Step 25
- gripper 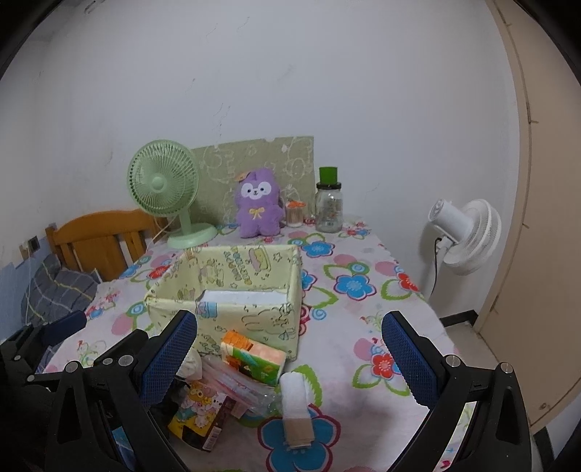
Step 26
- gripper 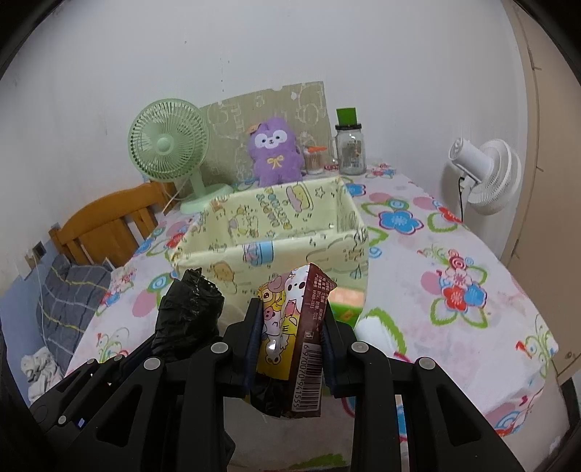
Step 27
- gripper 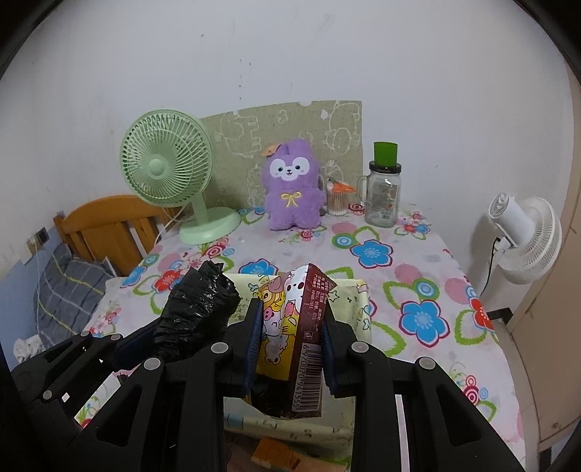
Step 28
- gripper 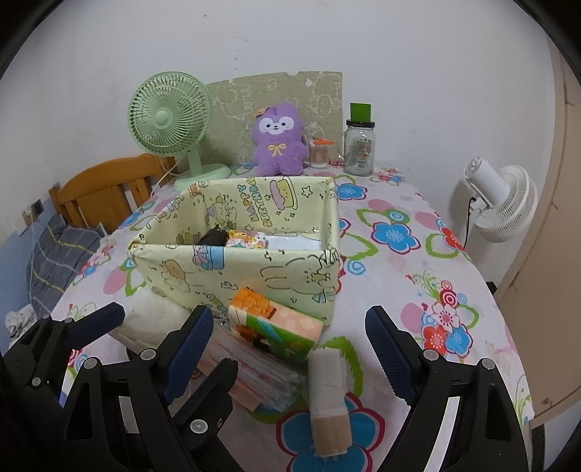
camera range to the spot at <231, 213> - 0.313m
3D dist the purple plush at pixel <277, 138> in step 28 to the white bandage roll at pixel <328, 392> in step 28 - 0.546m
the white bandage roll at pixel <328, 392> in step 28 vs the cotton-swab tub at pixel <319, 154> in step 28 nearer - the white bandage roll
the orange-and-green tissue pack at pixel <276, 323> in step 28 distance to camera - 0.161m
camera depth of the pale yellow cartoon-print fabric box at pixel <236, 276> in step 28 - 0.176m
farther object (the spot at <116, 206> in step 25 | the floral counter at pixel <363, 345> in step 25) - the spot at <116, 206> in step 25
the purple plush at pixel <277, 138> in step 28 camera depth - 0.521m
